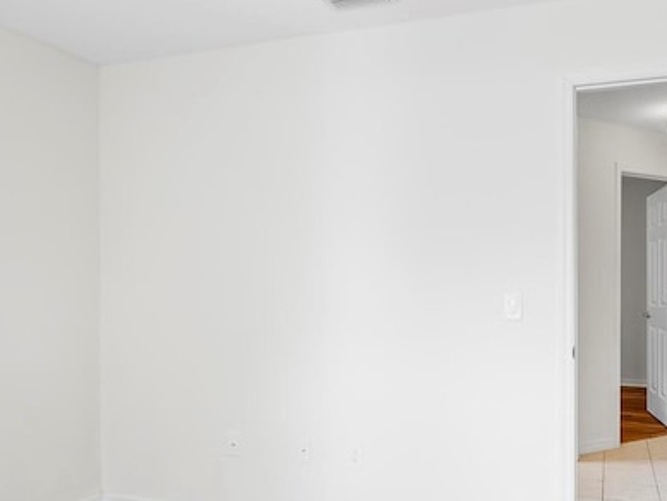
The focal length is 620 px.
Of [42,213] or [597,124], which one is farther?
[597,124]

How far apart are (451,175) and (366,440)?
1.27 m

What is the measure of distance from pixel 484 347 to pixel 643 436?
2.84 meters

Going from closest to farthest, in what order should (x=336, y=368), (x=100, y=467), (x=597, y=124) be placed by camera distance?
1. (x=336, y=368)
2. (x=100, y=467)
3. (x=597, y=124)

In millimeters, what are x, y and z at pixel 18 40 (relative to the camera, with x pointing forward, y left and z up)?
(3180, 1453, 972)

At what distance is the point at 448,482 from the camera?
2647 mm

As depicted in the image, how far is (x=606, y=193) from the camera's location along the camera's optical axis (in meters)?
4.39

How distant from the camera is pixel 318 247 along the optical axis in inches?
118

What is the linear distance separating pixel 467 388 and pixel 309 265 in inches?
37.5

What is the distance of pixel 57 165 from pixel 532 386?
2562mm

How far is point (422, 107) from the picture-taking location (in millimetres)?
2792

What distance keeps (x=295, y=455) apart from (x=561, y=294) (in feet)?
4.88

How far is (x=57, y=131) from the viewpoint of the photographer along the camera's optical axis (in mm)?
3356

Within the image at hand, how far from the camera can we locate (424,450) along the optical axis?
271 centimetres

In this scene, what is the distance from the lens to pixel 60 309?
3333mm

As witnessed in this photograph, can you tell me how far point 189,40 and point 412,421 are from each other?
2115 millimetres

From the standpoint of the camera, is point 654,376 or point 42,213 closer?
point 42,213

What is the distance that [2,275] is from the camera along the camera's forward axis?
10.0ft

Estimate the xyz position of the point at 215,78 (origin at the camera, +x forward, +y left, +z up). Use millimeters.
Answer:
(3300, 582, 865)

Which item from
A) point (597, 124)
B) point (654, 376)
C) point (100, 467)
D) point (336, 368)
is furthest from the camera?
point (654, 376)

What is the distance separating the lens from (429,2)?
2631mm

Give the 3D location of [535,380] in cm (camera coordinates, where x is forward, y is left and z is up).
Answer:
(249, -85, -54)

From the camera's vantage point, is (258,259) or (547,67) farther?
(258,259)
